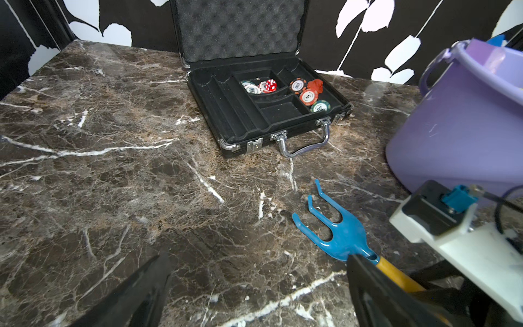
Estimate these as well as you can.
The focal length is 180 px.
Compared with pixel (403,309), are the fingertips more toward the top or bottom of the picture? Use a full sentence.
The fingertips are nearer the top of the picture than pixel (403,309).
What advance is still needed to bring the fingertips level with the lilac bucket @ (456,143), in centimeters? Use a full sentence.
The forward offset of the lilac bucket @ (456,143) from the gripper's fingertips along the approach axis is 15.7 centimeters.
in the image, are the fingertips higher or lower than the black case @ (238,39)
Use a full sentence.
In the image, the fingertips appear lower than the black case @ (238,39).
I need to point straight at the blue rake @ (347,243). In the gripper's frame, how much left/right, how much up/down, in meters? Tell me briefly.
Move 0.120 meters to the right and 0.114 meters down.
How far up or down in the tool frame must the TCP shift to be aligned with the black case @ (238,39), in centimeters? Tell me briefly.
Move 12.4 centimeters up.
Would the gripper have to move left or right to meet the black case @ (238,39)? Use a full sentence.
In this image, the black case @ (238,39) sits on the gripper's left.
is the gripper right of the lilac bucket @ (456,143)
nope
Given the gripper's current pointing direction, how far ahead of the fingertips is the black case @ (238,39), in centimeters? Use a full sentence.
The forward offset of the black case @ (238,39) from the gripper's fingertips along the approach axis is 39.4 centimeters.
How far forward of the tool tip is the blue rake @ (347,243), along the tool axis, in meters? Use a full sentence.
The fingertips would come level with the blue rake @ (347,243) after a forward move of 0.105 meters.
